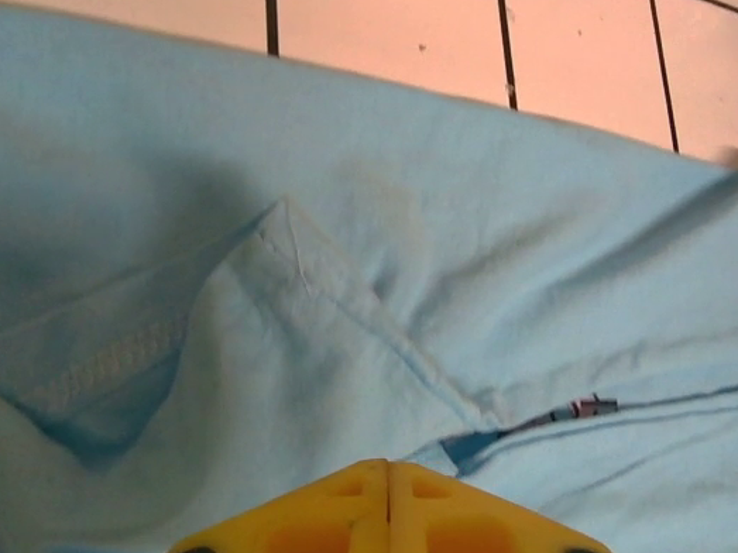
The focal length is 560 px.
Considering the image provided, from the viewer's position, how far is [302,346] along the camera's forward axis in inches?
6.52

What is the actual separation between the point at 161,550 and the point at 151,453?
0.077 feet

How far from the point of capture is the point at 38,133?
14.9 centimetres

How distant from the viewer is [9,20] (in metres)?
0.151

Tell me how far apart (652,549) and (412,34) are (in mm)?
221

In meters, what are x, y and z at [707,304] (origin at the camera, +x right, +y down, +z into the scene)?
(0.157, 0.013, 0.254)

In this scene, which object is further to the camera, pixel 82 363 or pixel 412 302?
pixel 412 302

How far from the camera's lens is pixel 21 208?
0.473ft

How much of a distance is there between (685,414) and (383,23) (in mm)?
203

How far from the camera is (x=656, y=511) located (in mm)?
220

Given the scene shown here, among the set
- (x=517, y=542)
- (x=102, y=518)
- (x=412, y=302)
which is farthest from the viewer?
(x=412, y=302)

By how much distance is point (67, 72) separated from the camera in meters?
0.155

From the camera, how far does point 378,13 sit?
206 millimetres

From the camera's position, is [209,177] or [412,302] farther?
[412,302]

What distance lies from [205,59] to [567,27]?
0.165m

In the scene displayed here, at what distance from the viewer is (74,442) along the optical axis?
0.139m

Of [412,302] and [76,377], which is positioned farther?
[412,302]

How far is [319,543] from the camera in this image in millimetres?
72

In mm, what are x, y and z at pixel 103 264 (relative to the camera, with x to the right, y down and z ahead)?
(-71, -3, 150)

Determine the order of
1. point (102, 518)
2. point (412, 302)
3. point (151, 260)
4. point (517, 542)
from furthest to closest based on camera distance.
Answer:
point (412, 302), point (151, 260), point (102, 518), point (517, 542)

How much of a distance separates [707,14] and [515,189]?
18.8 centimetres

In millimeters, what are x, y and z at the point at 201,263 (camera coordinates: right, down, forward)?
(-48, -4, 161)

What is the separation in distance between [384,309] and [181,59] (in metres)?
0.099
